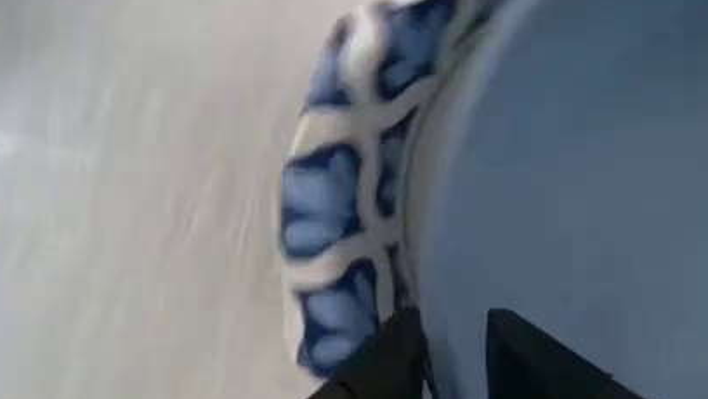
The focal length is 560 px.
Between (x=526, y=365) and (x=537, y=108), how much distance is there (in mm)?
80

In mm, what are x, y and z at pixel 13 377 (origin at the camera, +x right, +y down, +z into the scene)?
(-112, 59, 188)

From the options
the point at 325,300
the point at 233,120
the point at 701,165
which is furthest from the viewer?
the point at 233,120

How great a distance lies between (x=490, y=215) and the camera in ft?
0.46

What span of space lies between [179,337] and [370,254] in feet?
0.31

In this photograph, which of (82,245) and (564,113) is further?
(82,245)

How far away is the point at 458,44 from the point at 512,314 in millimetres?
60

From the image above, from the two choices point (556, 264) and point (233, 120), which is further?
point (233, 120)

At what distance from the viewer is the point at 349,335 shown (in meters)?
0.12

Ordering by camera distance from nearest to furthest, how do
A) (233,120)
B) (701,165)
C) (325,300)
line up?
1. (325,300)
2. (701,165)
3. (233,120)

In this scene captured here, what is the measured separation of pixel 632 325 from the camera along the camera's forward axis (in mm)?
145

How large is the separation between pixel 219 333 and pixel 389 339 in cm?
11.2

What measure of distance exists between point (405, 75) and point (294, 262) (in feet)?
0.15

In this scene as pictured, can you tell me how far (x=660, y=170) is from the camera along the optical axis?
14.6 centimetres

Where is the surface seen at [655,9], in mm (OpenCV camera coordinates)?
(73, -46, 132)

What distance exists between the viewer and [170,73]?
0.612 ft

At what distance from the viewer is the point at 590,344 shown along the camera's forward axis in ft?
0.47

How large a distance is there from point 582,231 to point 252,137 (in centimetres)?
10.5

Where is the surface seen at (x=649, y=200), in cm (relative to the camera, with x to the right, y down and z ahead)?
(8.1, 0.0, 14.7)

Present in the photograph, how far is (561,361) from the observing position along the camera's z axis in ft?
0.25

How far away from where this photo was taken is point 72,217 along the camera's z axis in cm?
18.8

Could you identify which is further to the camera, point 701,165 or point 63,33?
point 63,33

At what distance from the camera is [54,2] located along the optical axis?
189 mm
